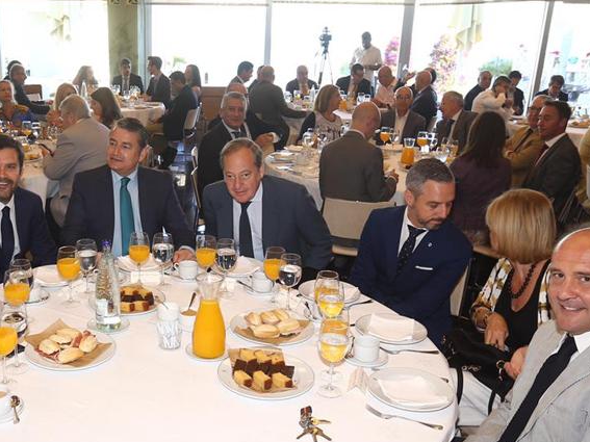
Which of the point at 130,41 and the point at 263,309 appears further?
the point at 130,41

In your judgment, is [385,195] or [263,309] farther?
[385,195]

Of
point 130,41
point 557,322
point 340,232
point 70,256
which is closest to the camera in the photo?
point 557,322

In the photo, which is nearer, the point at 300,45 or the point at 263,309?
the point at 263,309

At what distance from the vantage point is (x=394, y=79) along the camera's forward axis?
1004 cm

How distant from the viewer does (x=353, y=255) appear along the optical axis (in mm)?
4431

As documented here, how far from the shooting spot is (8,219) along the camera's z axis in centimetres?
318

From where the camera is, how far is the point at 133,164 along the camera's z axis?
3536 mm

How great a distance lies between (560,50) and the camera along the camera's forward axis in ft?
38.8

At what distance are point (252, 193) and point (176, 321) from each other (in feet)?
4.32

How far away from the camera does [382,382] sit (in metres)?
2.08

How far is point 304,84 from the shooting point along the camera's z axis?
1067cm

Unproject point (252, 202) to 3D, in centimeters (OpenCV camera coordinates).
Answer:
(-27, -11, 352)

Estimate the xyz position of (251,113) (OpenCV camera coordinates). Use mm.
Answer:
(-609, -1423, 7825)

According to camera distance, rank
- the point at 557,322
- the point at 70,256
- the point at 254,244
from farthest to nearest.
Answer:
the point at 254,244
the point at 70,256
the point at 557,322

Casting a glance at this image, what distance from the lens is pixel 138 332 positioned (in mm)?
2302

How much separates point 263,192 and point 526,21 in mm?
9912

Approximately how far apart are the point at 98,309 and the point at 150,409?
1.86 feet

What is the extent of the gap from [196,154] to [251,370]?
4227 millimetres

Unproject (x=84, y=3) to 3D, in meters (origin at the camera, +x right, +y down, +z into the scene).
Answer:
(-4.11, -4.25, 10.95)

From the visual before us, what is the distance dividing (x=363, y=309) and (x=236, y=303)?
1.81ft

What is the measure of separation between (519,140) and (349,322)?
4413 millimetres

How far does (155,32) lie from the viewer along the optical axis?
11368mm
